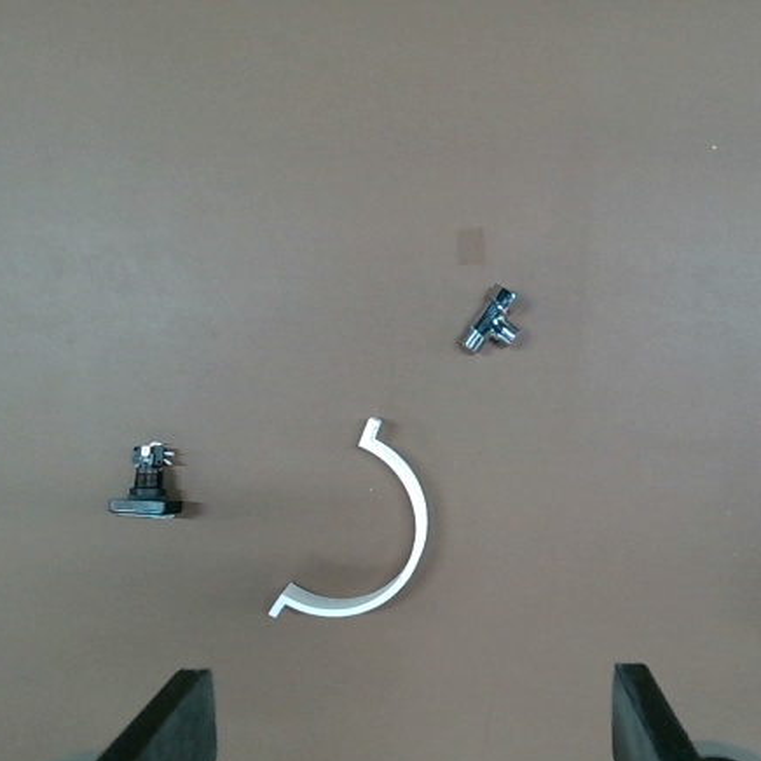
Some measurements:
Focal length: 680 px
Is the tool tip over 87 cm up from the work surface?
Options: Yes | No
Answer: No
